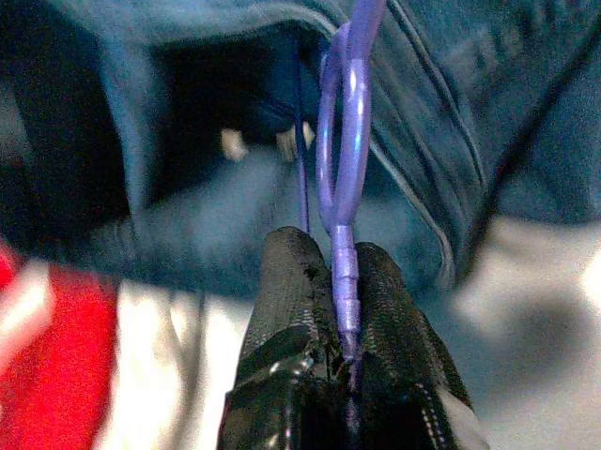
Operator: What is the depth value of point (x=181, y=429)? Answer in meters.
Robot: 0.223 meters
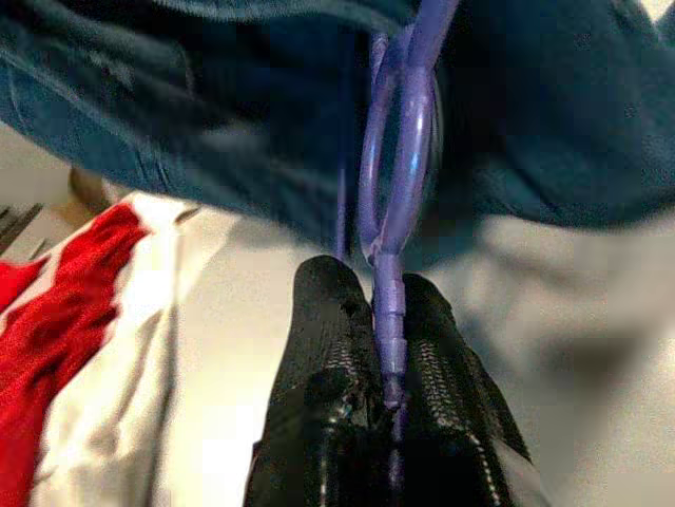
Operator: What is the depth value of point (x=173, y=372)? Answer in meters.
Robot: 0.265 meters
